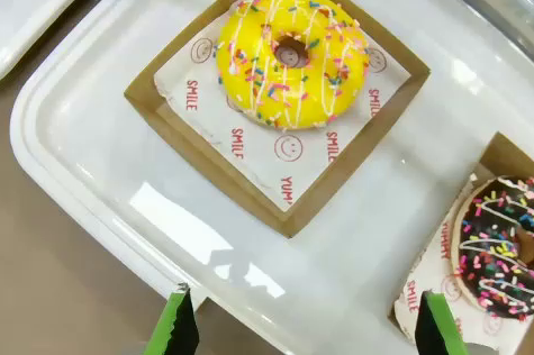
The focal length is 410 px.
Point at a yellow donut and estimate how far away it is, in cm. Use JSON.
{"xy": [284, 96], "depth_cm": 22.8}
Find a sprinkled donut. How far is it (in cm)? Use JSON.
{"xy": [512, 246], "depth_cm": 22.1}
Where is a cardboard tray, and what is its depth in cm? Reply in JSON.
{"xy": [142, 92], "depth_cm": 22.8}
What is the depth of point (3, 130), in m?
0.242
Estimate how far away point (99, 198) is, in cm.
22.3
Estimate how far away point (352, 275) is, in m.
0.244
